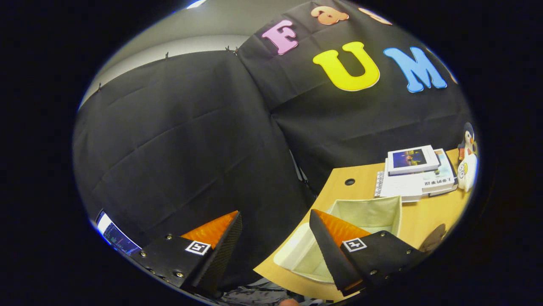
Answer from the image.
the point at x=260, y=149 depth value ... 89.3 cm
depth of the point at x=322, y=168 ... 100.4 cm
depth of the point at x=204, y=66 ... 66.9 cm
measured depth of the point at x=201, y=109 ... 67.0 cm
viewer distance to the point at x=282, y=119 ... 99.8 cm
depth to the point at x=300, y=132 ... 96.2 cm
